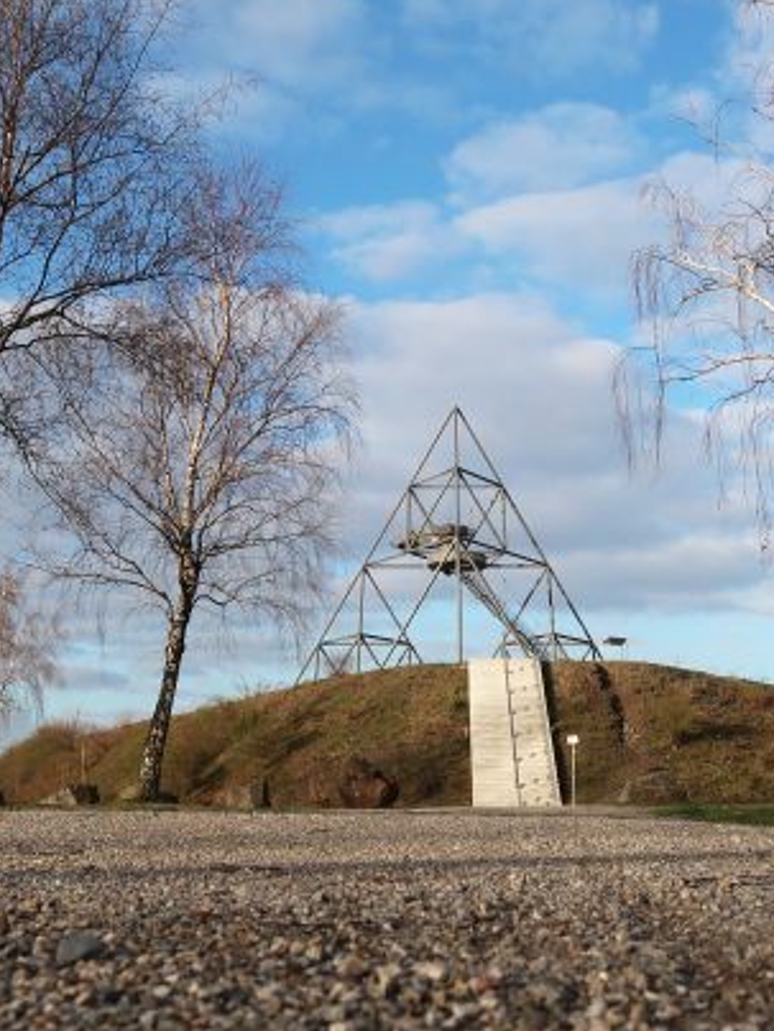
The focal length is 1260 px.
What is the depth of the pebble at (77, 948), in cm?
693.2
